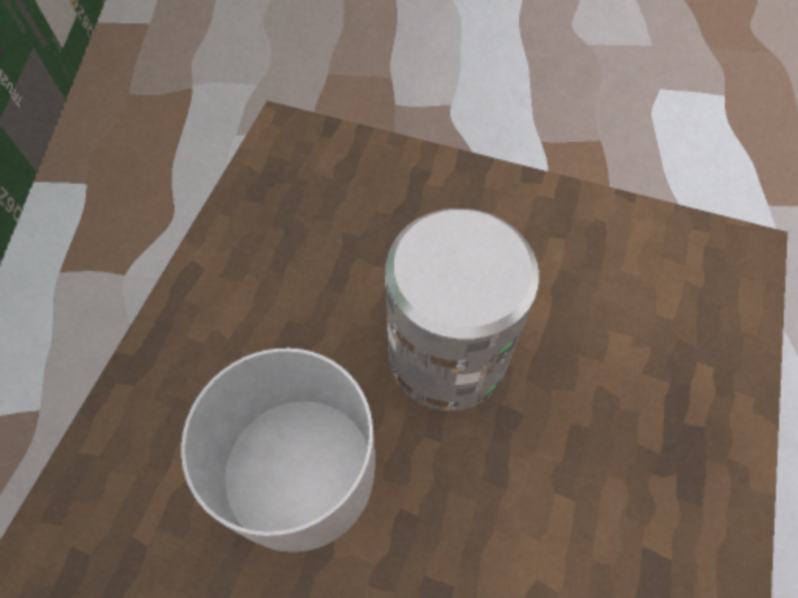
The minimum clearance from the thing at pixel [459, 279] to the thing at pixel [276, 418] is 0.032 m.
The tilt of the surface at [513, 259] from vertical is 90 degrees.
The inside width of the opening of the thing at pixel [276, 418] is 0.087 m.
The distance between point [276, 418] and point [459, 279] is 0.152 m.
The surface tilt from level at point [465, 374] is 90 degrees.
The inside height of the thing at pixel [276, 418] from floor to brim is 0.071 m.
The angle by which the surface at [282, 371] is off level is 89 degrees.
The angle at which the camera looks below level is 61 degrees.
